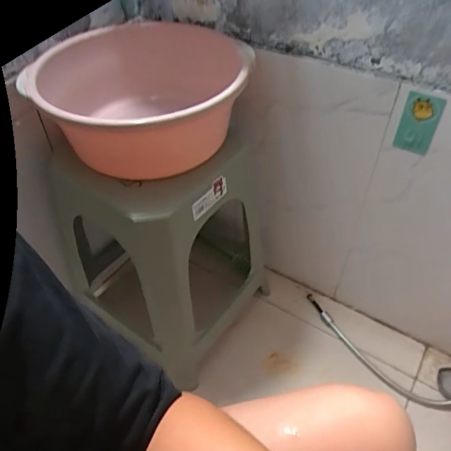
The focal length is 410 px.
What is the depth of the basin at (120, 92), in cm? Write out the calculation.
Opposite edges: (16, 84), (247, 84)
Physical size: about 40.2 cm
Apparent size = 247 - 16 = 231 px
Distance = focal length * physical size / apparent size = 410 * 40.2 / 231 = 71.4 cm
